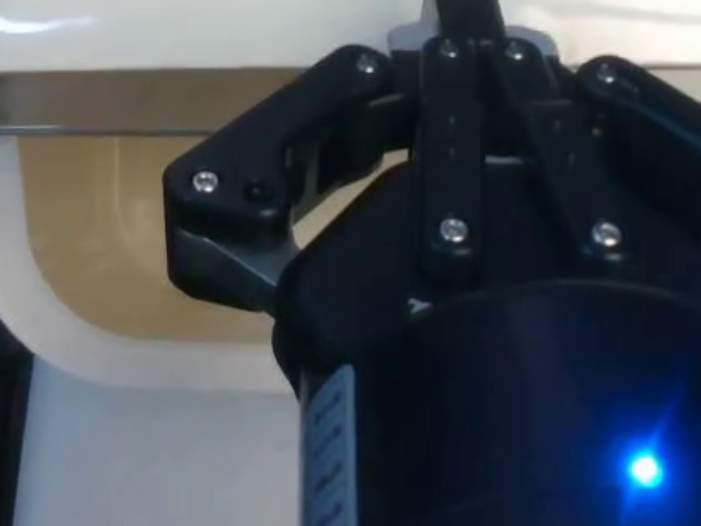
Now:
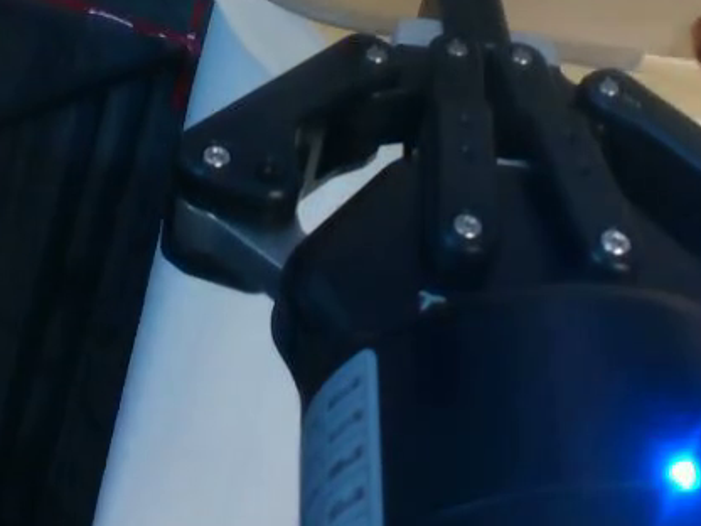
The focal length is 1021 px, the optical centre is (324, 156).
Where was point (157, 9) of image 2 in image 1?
hidden
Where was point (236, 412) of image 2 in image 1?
out of view
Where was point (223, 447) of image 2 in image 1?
out of view
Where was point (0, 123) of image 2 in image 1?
out of view
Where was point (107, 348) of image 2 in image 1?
out of view
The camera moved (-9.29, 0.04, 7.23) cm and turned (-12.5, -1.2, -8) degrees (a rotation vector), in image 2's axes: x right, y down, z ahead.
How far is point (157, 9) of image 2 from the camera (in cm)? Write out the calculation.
In image 1: hidden, so can't triangulate
Estimated depth ≈ 133.6 cm
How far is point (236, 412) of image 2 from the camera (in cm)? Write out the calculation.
In image 1: out of view, so can't triangulate
Estimated depth ≈ 55.6 cm
